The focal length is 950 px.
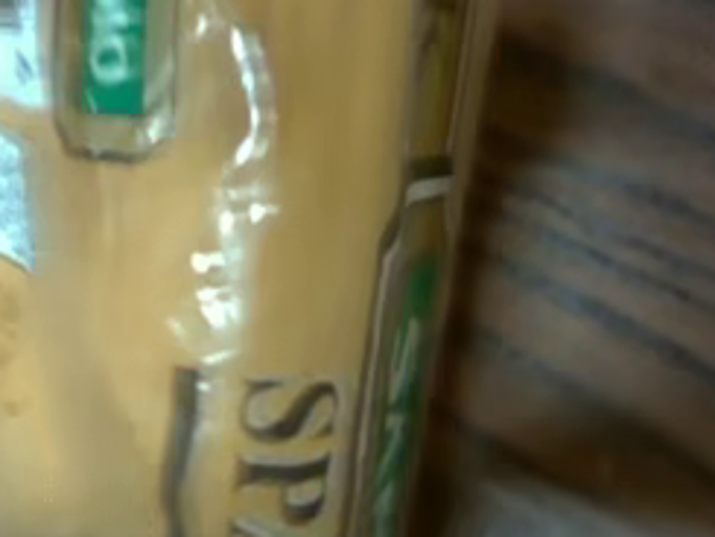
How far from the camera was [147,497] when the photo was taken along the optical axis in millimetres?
85

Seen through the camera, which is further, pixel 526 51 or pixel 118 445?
pixel 526 51

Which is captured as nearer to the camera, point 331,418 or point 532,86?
point 331,418

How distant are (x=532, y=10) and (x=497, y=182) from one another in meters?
0.019

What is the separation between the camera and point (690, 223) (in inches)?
4.45

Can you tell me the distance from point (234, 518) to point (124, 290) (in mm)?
24

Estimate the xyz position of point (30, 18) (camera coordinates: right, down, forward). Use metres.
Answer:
(-0.028, -0.022, 0.080)

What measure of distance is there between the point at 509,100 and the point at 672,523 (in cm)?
5.2

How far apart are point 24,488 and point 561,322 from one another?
6.5 centimetres

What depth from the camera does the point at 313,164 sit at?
3.26 inches

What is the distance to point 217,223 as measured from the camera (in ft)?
0.267

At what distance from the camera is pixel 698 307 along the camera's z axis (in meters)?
0.114

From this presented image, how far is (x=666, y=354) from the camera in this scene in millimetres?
115

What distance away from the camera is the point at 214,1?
0.078 metres

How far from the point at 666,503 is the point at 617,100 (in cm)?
4.6

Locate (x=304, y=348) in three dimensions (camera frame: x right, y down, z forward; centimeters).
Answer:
(-0.5, 0.7, 8.6)

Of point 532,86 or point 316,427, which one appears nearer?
point 316,427

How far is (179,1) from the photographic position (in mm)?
78

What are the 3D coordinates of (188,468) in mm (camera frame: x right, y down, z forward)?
(-15, 18, 85)

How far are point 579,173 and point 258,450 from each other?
0.051 metres

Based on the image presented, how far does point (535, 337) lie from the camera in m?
0.119
